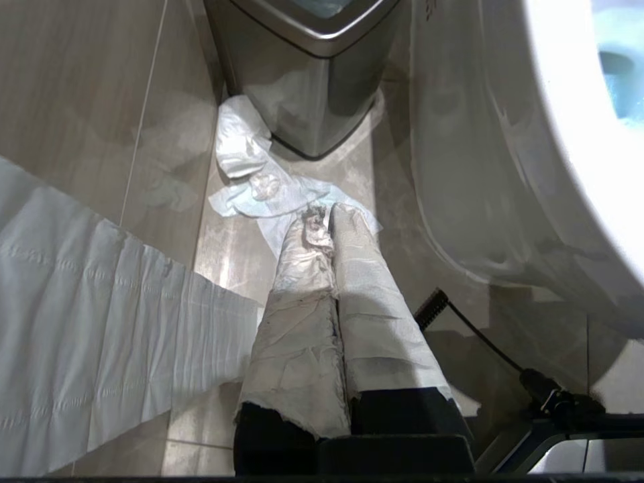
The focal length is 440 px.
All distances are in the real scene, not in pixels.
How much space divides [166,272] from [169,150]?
0.973ft

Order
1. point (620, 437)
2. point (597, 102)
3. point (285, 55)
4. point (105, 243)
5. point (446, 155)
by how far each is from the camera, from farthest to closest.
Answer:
point (446, 155) → point (285, 55) → point (620, 437) → point (597, 102) → point (105, 243)

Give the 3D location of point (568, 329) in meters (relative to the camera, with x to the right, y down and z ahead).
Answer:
(0.362, 0.130, 0.687)

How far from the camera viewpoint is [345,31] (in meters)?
0.438

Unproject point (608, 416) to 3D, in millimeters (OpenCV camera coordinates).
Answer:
(281, 172, 460)

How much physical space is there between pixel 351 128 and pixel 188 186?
0.278 metres

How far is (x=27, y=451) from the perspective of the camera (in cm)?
13.5

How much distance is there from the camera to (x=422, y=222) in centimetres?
70.4

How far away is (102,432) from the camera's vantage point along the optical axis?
7.41 inches

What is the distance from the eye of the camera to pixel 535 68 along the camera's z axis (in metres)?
0.301

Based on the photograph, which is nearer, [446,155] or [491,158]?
[491,158]

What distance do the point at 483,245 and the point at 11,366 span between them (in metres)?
0.585

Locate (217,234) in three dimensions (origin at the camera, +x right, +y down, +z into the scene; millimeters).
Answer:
(-162, -11, 682)

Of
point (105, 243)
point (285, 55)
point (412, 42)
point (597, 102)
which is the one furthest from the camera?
point (412, 42)

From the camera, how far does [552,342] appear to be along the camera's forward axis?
0.681 m

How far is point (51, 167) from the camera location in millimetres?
280

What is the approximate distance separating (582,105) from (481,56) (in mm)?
132

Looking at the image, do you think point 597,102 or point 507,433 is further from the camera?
point 507,433

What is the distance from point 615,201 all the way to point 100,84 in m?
0.362

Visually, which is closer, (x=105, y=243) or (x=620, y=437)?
(x=105, y=243)

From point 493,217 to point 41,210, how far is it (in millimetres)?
531

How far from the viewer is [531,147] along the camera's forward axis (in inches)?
12.76

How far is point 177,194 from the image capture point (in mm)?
555
